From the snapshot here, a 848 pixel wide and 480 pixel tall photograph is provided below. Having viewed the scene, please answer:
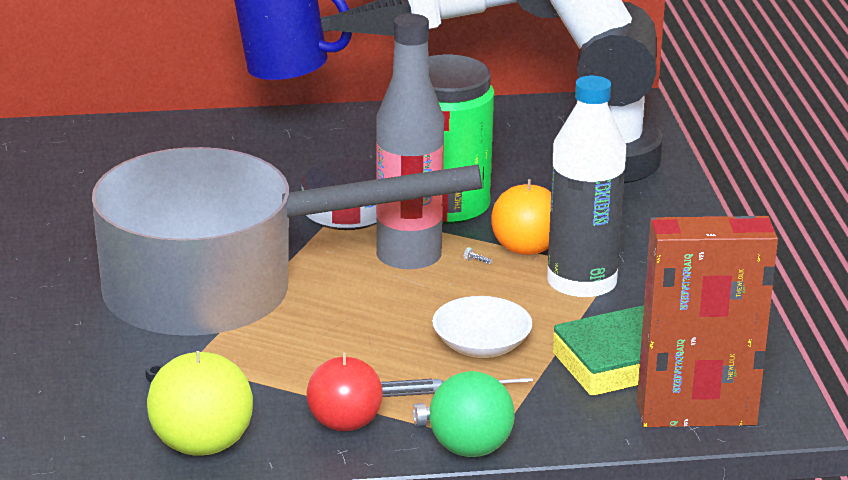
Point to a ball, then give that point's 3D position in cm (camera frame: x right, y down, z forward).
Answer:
(471, 414), at (3.6, 13.3, 159.1)

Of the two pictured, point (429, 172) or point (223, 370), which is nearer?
point (223, 370)

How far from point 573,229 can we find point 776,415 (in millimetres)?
251

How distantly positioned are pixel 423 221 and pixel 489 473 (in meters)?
0.318

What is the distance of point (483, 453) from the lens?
1.611m

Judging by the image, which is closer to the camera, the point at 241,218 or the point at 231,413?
the point at 231,413

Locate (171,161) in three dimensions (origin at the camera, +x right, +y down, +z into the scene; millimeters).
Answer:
(-228, -71, 1878)

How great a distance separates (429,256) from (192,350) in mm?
248

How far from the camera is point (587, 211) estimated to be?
1.802 m

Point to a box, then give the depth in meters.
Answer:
(705, 320), 1.623 meters

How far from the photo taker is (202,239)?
1733 millimetres

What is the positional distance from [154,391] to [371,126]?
0.598m

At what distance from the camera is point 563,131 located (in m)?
1.794

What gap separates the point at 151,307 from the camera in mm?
1772

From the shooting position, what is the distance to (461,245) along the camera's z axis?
1.922 m

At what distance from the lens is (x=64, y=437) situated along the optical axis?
1649 mm

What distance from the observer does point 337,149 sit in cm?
208.7

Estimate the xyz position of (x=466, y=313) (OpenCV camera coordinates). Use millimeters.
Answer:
(37, 63, 1794)

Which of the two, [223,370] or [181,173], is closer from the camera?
[223,370]
